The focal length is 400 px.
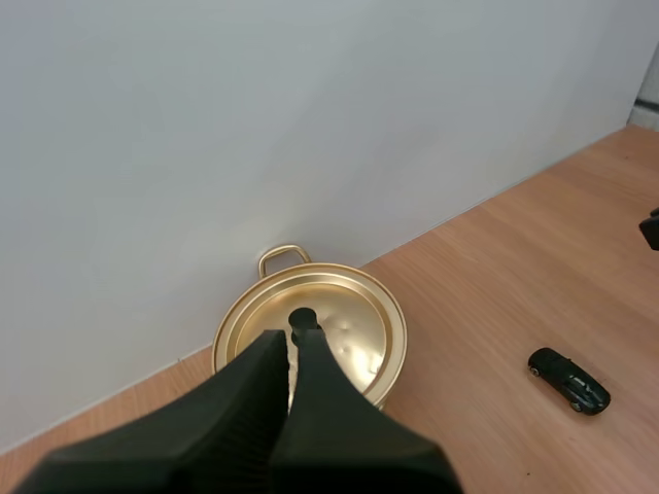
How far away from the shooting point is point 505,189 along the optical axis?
0.567m

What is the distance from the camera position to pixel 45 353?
37.1 cm

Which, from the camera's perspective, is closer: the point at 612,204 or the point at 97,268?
the point at 97,268

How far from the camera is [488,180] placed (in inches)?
21.02

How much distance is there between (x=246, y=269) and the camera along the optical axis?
42.5cm

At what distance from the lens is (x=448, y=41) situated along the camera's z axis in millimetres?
369

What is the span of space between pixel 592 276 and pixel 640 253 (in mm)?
75

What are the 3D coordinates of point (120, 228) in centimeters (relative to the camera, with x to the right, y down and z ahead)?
(-18.0, -1.4, 33.1)

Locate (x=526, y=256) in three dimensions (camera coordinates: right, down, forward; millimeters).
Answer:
(228, 13, 480)

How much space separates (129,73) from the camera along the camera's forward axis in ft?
0.870

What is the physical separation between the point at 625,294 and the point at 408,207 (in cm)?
25.3

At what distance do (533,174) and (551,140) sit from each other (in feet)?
0.175

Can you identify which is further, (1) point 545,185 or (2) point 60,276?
(1) point 545,185

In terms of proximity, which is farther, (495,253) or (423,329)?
(495,253)

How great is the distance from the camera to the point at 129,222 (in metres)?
0.331

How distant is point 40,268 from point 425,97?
0.375 meters

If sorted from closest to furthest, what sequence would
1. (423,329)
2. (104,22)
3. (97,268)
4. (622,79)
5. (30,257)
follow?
(104,22)
(30,257)
(97,268)
(423,329)
(622,79)

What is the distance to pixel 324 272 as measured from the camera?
1.294 ft

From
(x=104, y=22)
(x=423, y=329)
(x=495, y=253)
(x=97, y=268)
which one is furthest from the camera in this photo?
(x=495, y=253)

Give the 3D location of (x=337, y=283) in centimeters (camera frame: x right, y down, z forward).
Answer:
(0.0, 3.6, 38.9)

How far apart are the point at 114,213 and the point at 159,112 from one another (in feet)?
0.301

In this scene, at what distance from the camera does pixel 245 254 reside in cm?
41.3

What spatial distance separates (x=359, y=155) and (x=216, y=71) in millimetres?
162
